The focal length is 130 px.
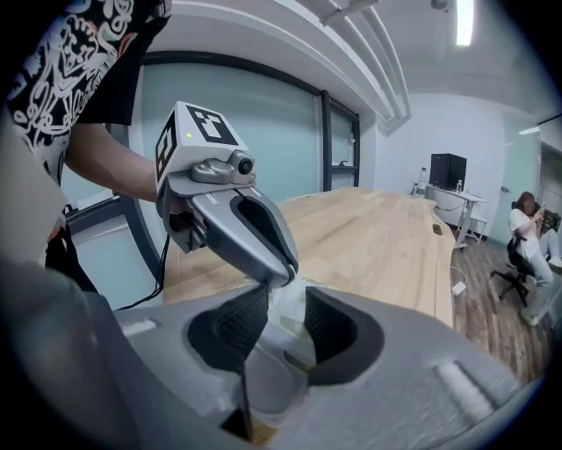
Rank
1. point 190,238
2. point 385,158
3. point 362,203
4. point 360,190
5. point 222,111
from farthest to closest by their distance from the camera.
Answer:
point 385,158, point 360,190, point 222,111, point 362,203, point 190,238

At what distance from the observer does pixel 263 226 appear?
14.1 centimetres

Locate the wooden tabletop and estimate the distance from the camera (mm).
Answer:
(369, 238), 320 mm

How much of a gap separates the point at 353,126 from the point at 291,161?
1465mm

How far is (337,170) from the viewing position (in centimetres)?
157.6

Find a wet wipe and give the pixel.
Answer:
(290,294)

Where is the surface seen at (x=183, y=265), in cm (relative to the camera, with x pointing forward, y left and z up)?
(25.6, 23.1, -10.0)

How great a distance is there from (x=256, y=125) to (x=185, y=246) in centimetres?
107.1

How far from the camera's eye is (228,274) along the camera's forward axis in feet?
0.773

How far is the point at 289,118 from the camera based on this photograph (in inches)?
40.32

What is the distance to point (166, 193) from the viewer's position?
0.086m

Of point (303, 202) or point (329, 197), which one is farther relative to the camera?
point (329, 197)

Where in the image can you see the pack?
(279, 352)

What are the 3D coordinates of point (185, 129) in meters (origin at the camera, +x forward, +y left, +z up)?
(0.076, 0.076, 0.072)

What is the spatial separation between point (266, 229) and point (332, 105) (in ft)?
6.067

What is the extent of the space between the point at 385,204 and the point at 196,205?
80.4 centimetres

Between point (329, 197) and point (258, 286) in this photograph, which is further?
point (329, 197)

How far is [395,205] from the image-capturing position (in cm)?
58.5

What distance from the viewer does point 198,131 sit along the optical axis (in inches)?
3.47

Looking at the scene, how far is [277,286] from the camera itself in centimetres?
11.0
